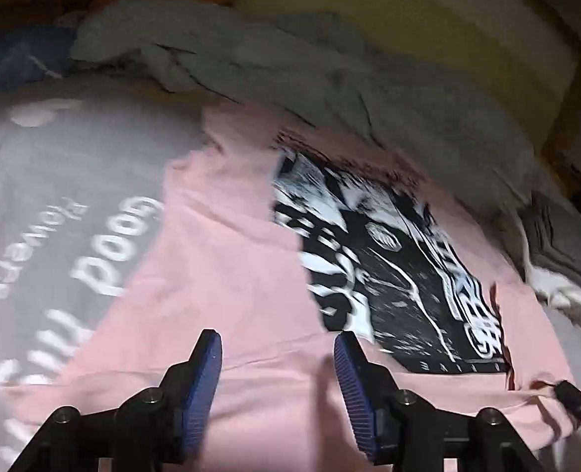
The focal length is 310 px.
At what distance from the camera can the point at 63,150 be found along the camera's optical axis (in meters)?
0.229

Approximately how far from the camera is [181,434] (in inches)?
2.43

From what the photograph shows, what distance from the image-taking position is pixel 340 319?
0.185 meters

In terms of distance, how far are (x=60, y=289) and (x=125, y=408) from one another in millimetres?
104

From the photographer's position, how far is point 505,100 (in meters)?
0.944

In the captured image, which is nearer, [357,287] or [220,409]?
[220,409]

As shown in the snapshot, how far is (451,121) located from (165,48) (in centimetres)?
71.3

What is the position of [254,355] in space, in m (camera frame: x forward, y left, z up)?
(0.138, 0.017, -0.057)

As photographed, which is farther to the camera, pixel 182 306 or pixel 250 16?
pixel 250 16

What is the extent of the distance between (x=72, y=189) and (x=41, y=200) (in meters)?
0.029

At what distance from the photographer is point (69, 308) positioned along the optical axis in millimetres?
124

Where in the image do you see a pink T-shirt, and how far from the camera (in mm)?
[222, 275], 171 mm

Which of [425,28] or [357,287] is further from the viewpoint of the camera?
[425,28]

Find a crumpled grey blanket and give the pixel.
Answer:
[276, 60]

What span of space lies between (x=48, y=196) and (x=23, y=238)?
51 millimetres

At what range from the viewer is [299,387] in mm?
131

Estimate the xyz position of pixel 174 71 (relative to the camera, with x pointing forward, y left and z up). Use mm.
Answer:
(499, 216, 321)

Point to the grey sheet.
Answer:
(3, 236)

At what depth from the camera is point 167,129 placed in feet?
1.104

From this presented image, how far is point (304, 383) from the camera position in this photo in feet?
0.438
